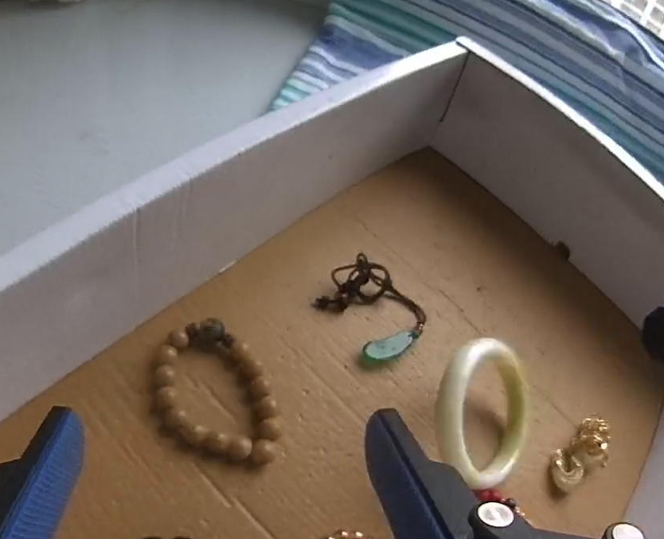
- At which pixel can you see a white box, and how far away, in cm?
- (83, 255), 16.9 cm
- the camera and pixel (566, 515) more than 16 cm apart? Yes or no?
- yes
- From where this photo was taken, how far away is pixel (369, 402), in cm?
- about 25.6 cm
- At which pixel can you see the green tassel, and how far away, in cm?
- This image doesn't seem to have a green tassel in it.
